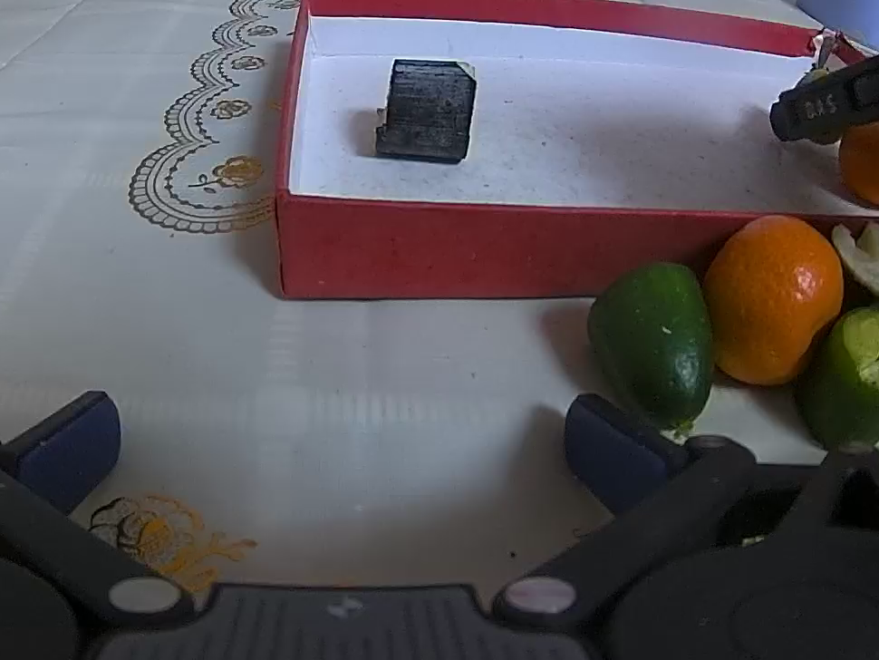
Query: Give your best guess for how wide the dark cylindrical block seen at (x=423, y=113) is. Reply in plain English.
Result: The span of the dark cylindrical block seen at (x=423, y=113) from edge to edge is 3.0 centimetres.
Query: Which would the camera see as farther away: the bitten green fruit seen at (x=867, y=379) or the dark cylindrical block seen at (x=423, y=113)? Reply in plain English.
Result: Of the bitten green fruit seen at (x=867, y=379) and the dark cylindrical block seen at (x=423, y=113), the more distant from the viewpoint is the dark cylindrical block.
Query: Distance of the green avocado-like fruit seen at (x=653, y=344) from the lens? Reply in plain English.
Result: The camera sees the green avocado-like fruit seen at (x=653, y=344) at a depth of 14.4 centimetres.
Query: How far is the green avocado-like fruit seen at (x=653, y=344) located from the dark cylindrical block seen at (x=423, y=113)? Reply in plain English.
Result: The direct distance between the green avocado-like fruit seen at (x=653, y=344) and the dark cylindrical block seen at (x=423, y=113) works out to 11.5 centimetres.
